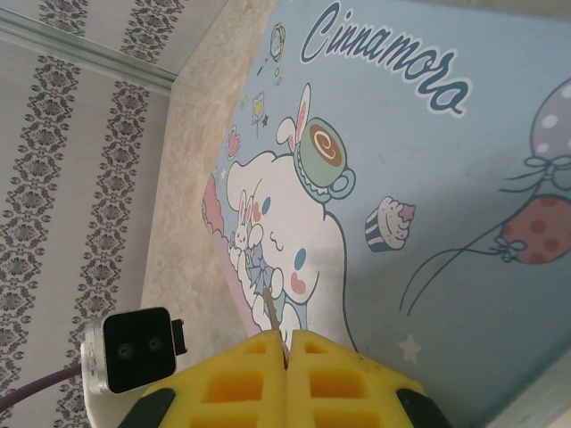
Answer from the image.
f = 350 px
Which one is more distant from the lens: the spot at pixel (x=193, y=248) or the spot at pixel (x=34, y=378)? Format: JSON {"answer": "spot at pixel (x=34, y=378)"}
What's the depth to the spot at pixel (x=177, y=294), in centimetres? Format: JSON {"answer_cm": 47.5}
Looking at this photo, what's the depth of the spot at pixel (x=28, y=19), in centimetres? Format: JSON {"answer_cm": 62.5}
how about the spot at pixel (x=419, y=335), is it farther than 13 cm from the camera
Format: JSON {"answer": false}
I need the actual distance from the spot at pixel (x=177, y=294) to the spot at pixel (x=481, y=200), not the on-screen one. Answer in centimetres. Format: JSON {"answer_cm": 45.8}
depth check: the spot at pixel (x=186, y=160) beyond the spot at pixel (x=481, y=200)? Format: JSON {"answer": true}
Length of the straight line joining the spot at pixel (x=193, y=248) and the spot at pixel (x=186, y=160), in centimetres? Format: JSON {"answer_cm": 15.8}
